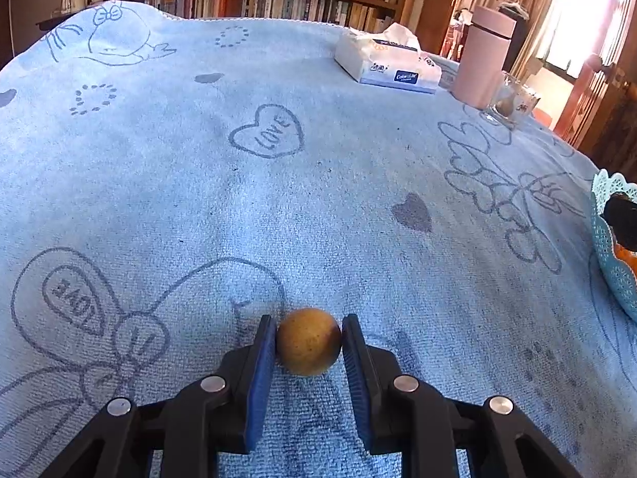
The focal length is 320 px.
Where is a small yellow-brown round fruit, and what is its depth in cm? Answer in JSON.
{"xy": [307, 343], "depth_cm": 10.8}
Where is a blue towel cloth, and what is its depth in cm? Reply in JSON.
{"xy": [153, 181], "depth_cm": 18.0}
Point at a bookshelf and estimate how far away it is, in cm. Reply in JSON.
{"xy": [396, 7], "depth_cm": 94.1}
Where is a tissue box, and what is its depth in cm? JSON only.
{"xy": [370, 58], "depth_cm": 32.4}
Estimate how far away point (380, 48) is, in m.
0.33
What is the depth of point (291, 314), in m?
0.12
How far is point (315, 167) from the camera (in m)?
0.22
